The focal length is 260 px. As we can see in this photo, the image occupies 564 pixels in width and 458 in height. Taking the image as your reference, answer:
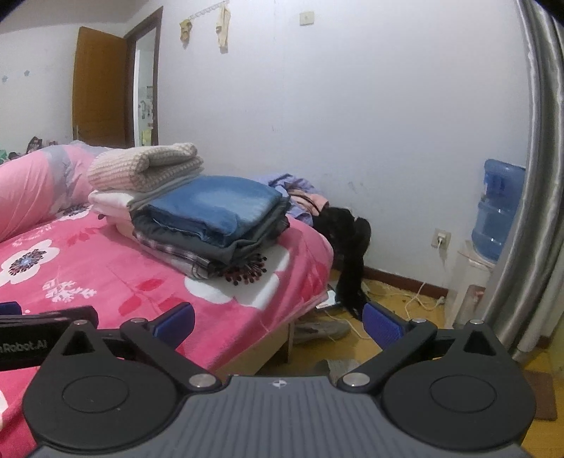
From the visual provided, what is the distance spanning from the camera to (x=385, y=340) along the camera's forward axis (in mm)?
106

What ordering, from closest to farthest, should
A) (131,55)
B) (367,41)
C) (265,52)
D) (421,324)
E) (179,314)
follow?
1. (421,324)
2. (179,314)
3. (367,41)
4. (265,52)
5. (131,55)

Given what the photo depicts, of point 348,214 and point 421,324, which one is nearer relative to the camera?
point 421,324

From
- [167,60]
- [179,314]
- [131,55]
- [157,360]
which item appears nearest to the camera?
[157,360]

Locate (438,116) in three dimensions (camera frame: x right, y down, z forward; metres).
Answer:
(0.673, -0.532, 0.866)

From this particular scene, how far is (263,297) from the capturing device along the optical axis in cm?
45.8

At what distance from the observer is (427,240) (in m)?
1.07

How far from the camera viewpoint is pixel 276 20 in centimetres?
107.1

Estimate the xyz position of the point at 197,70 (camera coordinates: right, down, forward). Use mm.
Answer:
(-571, -1194, 1471)

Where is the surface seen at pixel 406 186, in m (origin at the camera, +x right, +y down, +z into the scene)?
(0.566, -0.249, 1.055)

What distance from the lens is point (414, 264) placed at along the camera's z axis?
114.7 centimetres

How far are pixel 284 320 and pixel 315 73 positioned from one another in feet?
3.81

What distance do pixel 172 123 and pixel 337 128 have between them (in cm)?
133.2

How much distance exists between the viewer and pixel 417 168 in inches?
39.40

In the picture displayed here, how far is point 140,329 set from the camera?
7.9 cm

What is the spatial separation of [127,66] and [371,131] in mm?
2769

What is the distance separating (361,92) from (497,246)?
87.4 centimetres

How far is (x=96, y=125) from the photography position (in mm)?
1914

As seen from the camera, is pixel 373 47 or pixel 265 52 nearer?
pixel 373 47

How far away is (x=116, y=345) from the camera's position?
0.239 ft

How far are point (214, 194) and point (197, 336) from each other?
29.6 cm

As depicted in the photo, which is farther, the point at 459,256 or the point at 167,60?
the point at 167,60

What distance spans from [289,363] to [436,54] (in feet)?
4.52
